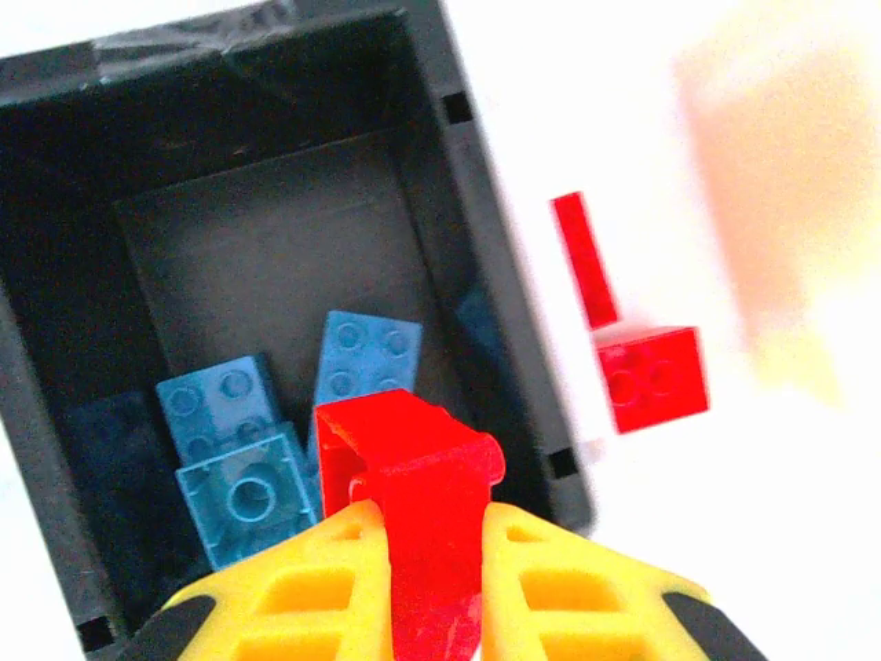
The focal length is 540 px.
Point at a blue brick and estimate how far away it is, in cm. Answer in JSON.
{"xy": [245, 499], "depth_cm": 15.9}
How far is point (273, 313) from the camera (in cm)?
19.6
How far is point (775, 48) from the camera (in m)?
0.172
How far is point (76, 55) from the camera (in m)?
0.117
